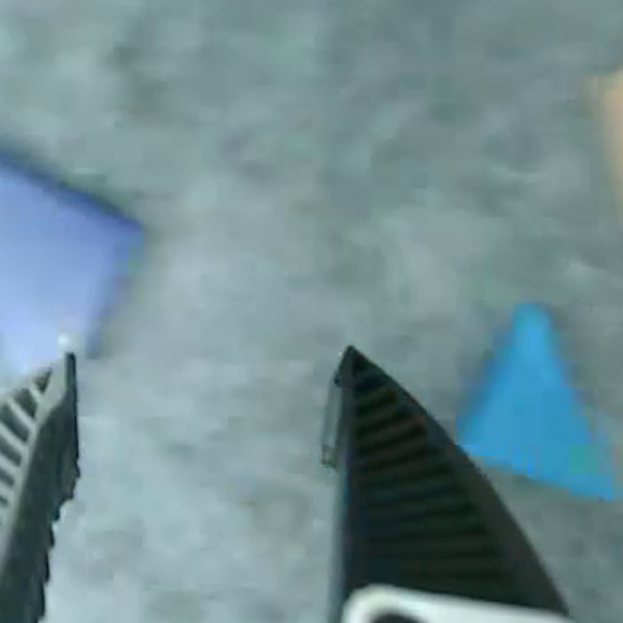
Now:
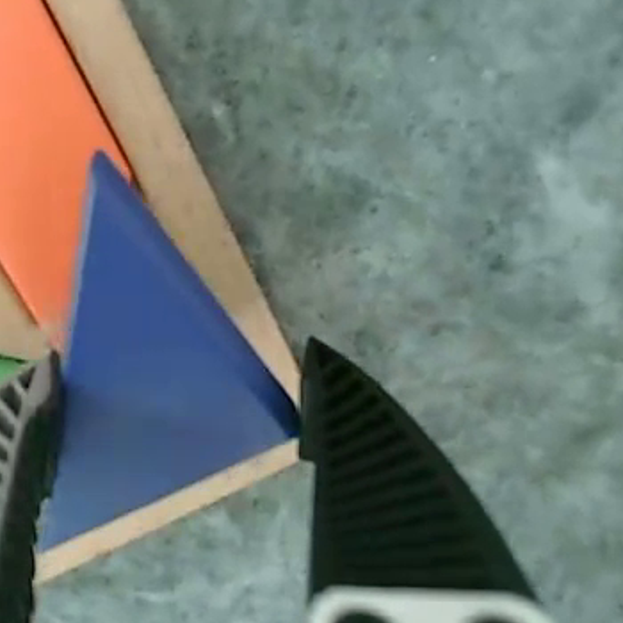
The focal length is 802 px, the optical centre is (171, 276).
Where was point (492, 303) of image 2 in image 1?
out of view
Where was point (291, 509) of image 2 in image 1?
out of view
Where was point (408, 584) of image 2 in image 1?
on the gripper
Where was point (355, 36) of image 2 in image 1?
out of view
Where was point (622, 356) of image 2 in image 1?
out of view
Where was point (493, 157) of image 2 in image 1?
out of view
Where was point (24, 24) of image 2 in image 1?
out of view
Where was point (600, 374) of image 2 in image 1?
out of view
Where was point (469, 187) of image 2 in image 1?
out of view
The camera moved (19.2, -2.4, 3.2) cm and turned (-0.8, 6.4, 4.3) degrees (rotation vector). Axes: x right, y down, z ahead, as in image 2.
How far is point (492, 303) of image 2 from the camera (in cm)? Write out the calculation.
In image 1: out of view, so can't triangulate
Depth ~ 15.3 cm
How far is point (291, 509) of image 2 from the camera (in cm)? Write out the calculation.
In image 1: out of view, so can't triangulate
Depth ~ 16.4 cm
